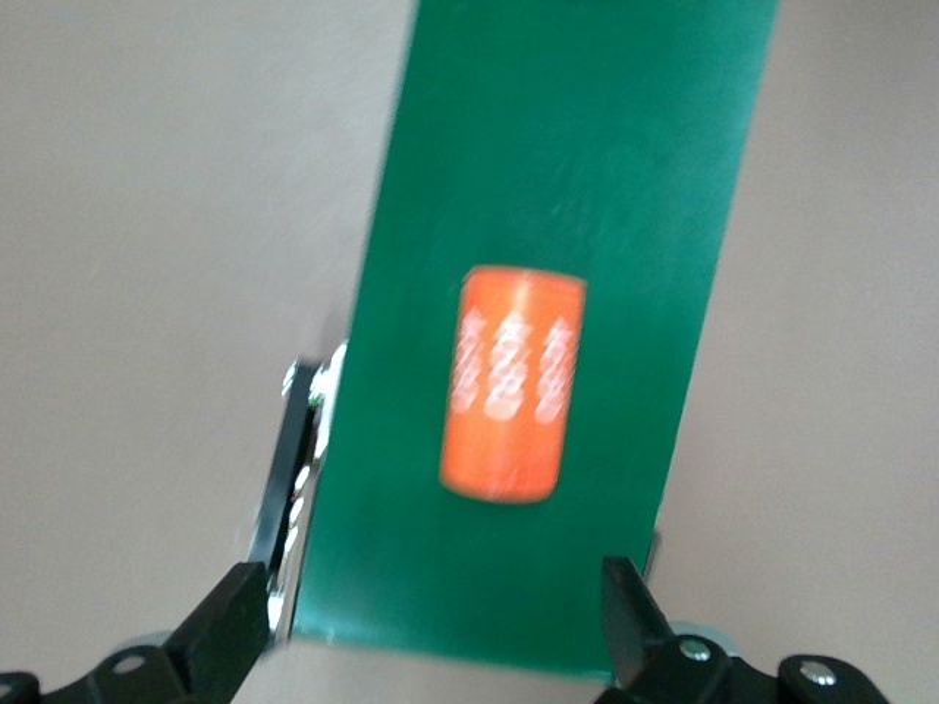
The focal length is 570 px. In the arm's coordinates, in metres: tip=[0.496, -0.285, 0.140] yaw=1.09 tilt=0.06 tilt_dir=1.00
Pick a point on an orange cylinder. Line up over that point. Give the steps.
Orange cylinder: pixel (509, 380)
Going straight down, the gripper lands at: (439, 485)
Offset right in the image ≈ 0.030 m
Offset up in the image ≈ 0.047 m
Image right, in the arm's axes = (cos(yaw), sin(yaw)) = (cos(1.09), sin(1.09)) = (0.462, 0.887)
Image up, in the arm's axes = (-sin(yaw), cos(yaw)) = (-0.887, 0.462)
Move = offset right × image right + offset up × image up = 0.030 × (0.462, 0.887) + 0.047 × (-0.887, 0.462) = (-0.028, 0.048) m
Goal = tip + move = (0.496, -0.285) + (-0.028, 0.048) = (0.468, -0.237) m
Length of the move = √((-0.028)² + 0.048²) = 0.056 m
Lined up before moving (within 0.02 m)? 0.056 ≥ 0.02, so no
